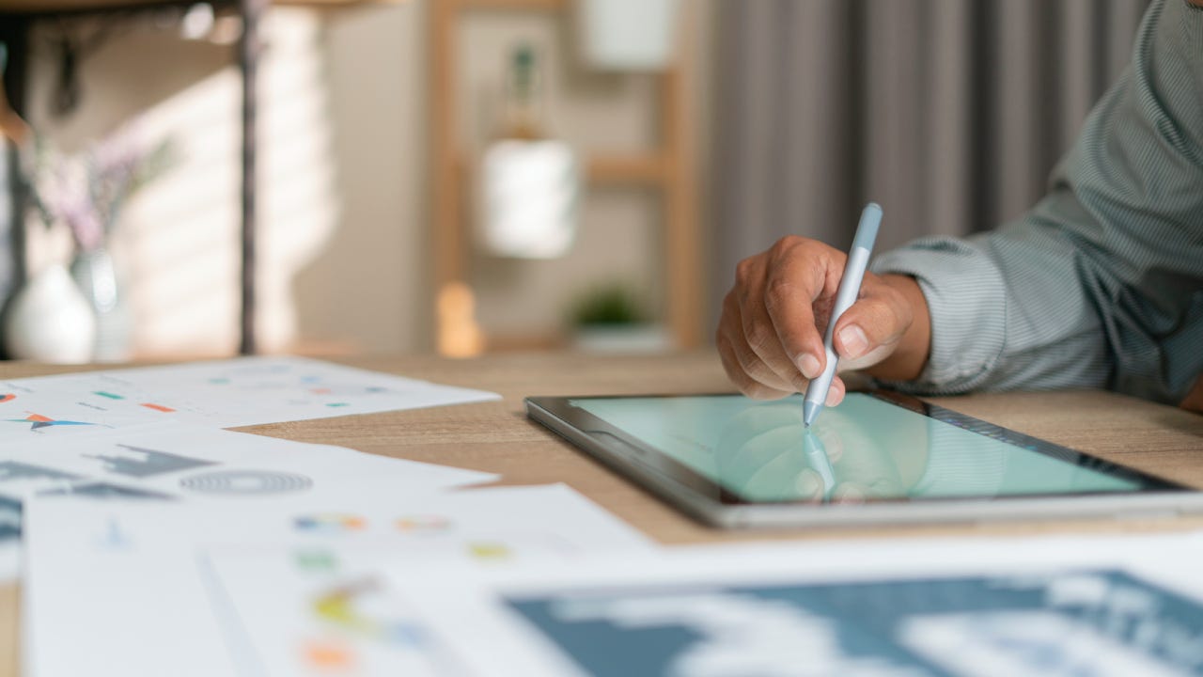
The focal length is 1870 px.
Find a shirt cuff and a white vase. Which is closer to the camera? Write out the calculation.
Shirt cuff: pixel (954, 311), depth ≈ 122.2 cm
White vase: pixel (105, 304), depth ≈ 233.7 cm
Depths: 122.2 < 233.7
Answer: shirt cuff
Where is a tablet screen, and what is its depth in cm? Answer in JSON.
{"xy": [853, 450], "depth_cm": 92.6}
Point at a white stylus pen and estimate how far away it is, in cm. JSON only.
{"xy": [841, 307], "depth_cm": 105.5}
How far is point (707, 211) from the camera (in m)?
3.078
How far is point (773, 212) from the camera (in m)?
2.895
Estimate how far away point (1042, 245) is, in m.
1.320
